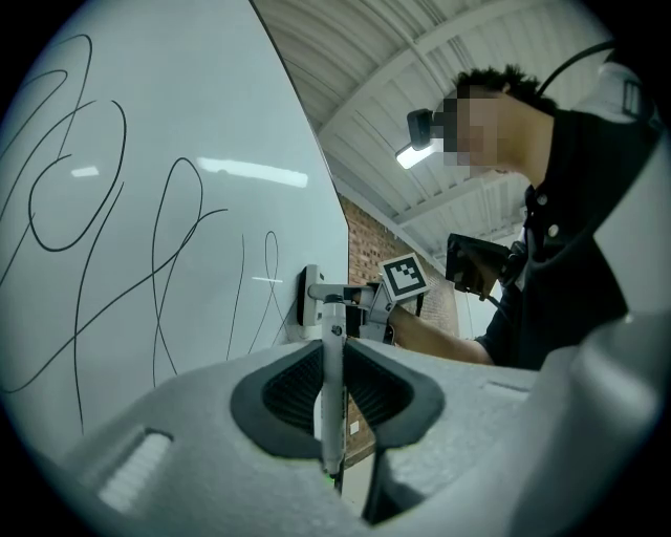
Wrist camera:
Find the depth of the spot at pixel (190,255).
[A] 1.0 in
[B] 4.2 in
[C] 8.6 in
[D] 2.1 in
B
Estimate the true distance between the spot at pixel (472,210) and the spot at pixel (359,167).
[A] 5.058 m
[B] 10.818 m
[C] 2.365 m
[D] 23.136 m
C
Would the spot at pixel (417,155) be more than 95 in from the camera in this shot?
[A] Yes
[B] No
B
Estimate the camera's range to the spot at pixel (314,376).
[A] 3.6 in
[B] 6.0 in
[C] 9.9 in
A
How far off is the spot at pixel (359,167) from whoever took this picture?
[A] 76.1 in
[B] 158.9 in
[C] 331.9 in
A
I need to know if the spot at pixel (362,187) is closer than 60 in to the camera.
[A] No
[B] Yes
A
